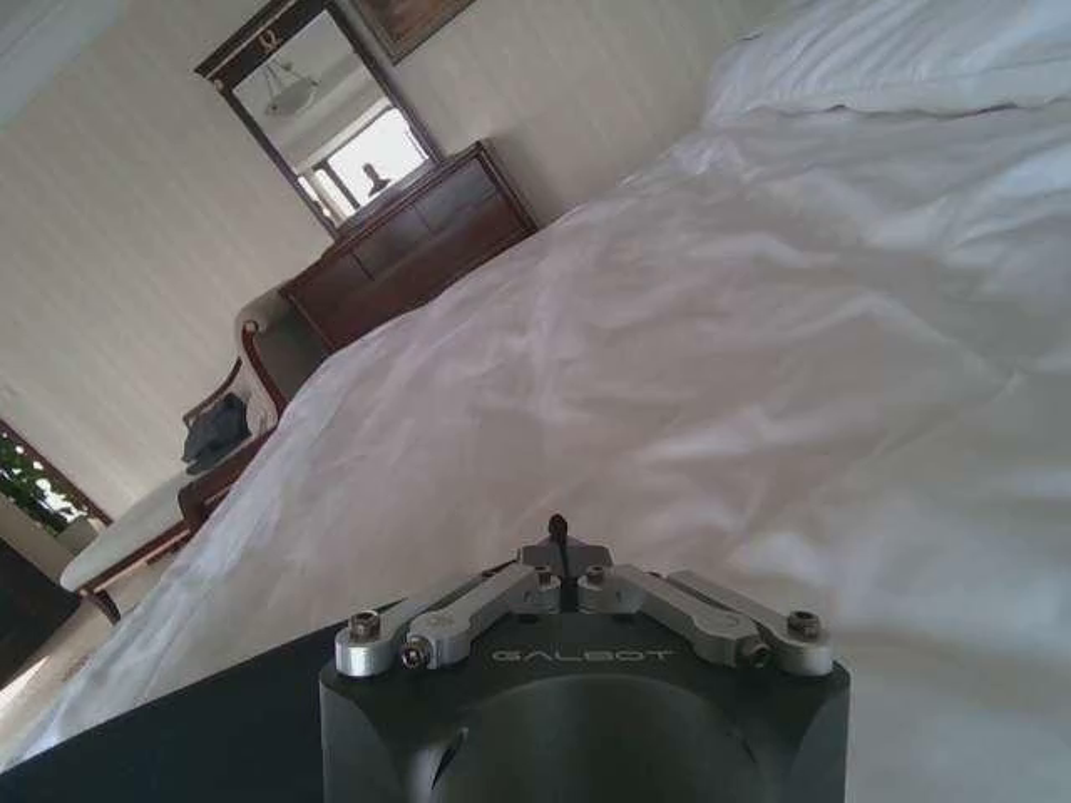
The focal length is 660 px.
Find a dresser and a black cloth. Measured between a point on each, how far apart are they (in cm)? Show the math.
Dresser: pixel (459, 216), depth: about 290.8 cm
Black cloth: pixel (218, 430), depth: about 321.8 cm
Difference across the image: about 155.3 cm
Depth difference = 321.8 - 290.8 = 31.0 cm
Straight-line distance = sqrt(difference across the image^2 + depth difference^2) = sqrt(155.3^2 + 31.0^2) = 158.4 cm
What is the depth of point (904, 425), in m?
0.311
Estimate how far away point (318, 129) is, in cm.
315.4
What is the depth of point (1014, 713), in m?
0.176
